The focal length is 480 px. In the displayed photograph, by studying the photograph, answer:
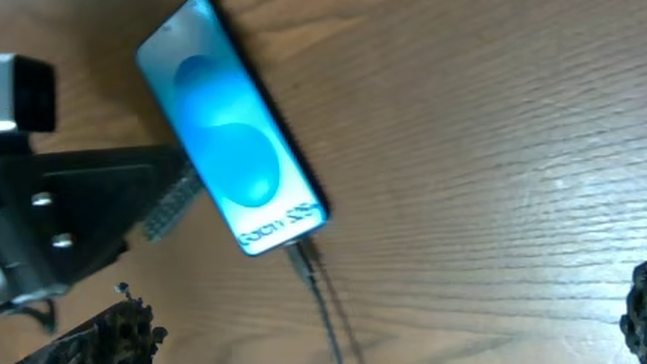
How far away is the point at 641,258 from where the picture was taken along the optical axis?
18.9 centimetres

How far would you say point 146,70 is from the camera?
0.338m

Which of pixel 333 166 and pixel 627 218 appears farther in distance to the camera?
pixel 333 166

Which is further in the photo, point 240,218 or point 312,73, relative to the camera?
point 240,218

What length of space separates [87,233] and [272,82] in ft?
0.408

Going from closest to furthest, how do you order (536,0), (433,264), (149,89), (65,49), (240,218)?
(536,0) < (433,264) < (240,218) < (149,89) < (65,49)

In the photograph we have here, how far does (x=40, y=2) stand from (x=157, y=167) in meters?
0.272

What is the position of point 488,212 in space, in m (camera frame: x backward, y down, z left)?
(-0.227, 0.015, -0.080)

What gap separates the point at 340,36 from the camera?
24.2cm

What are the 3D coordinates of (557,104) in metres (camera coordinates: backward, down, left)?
(-0.188, -0.032, -0.097)

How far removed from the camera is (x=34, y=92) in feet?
0.945

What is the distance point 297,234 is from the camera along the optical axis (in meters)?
0.306

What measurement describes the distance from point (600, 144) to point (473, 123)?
0.179 feet

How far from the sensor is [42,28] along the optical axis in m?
0.430

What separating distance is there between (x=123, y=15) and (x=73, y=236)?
0.185 metres

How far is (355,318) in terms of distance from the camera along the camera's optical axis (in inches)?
12.43

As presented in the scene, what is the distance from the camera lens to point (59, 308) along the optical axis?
0.671 meters

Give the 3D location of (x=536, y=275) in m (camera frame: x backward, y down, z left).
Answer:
(-0.223, 0.045, -0.102)

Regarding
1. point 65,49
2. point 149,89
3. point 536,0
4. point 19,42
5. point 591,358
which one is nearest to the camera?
point 536,0

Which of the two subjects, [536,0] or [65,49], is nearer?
[536,0]

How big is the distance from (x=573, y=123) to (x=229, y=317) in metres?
0.317

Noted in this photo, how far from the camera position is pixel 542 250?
21.6 cm

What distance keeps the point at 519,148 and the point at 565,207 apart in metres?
0.033
